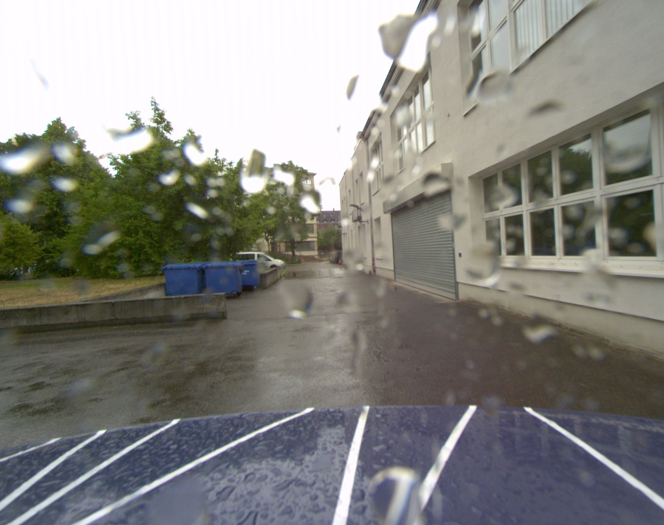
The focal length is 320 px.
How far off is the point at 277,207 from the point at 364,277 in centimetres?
3086

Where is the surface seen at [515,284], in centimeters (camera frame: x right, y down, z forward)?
(355, 42, 575)

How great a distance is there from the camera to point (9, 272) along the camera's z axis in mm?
16550

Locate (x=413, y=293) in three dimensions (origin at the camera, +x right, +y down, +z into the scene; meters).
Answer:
(2.94, 1.10, 11.00)

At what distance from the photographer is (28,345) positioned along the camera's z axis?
693 centimetres

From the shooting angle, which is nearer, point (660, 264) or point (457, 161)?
point (660, 264)

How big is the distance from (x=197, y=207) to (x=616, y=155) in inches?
629

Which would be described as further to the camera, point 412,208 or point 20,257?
point 20,257

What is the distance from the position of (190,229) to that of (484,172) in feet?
43.8

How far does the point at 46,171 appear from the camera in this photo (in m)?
27.7

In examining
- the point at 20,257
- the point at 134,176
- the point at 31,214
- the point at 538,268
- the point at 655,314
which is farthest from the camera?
the point at 31,214

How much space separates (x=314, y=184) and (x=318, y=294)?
6806 cm

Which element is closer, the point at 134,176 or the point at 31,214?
the point at 134,176

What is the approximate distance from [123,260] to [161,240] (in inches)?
67.4

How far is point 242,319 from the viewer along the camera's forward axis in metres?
8.60

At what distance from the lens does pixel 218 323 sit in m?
7.31

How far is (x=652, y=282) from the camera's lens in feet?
11.3

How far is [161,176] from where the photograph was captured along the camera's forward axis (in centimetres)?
1525

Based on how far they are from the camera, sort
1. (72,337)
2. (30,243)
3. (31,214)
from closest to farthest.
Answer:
(72,337) → (30,243) → (31,214)

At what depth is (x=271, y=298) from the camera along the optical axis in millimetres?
12367

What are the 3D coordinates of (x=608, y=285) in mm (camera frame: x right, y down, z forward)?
(3657, 306, 3789)

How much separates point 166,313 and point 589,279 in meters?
7.79

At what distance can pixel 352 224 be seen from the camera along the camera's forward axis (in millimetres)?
26796
